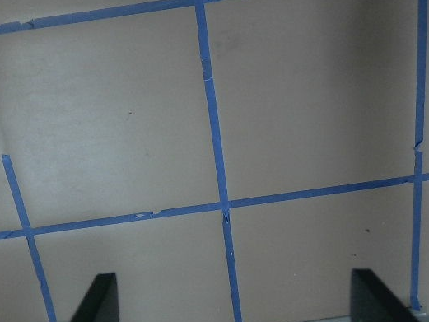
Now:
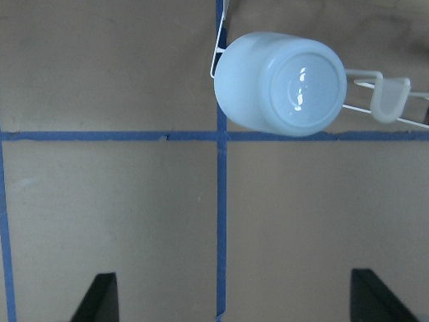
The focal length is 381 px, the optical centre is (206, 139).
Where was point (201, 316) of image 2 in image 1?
[400, 149]
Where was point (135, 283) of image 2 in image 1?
[340, 128]
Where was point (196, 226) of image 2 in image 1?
[397, 63]
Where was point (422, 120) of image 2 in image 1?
out of view
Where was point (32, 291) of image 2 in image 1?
[241, 152]
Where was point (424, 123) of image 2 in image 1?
out of view
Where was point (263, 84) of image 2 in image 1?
out of view
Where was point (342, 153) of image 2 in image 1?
out of view
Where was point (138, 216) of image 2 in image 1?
[343, 61]
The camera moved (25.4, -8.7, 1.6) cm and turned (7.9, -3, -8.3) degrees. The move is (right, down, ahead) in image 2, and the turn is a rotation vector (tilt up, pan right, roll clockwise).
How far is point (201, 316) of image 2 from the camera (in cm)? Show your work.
Match in image 1: (400, 149)
Lens distortion: small
Without the rotation = (400, 149) rotated by (-7.9, 3, 8.3) degrees = (422, 234)
Disparity in x = 422 - 201 = 221 px
Pixels from centre = 422 - 206 = 216 px
Depth = (focal length * move right - pixels from centre * move ahead) / disparity = (381 * 25.4 - 216 * 1.6) / 221 = (9677.4 - 345.6) / 221 = 9331.8 / 221 = 42.2 cm
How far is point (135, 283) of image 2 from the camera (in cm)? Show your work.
Match in image 1: (340, 128)
Lens distortion: small
Without the rotation = (340, 128) rotated by (-7.9, 3, 8.3) degrees = (360, 202)
Disparity in x = 360 - 135 = 225 px
Pixels from centre = 360 - 206 = 154 px
Depth = (focal length * move right - pixels from centre * move ahead) / disparity = (381 * 25.4 - 154 * 1.6) / 225 = (9677.4 - 246.4) / 225 = 9431 / 225 = 41.9 cm
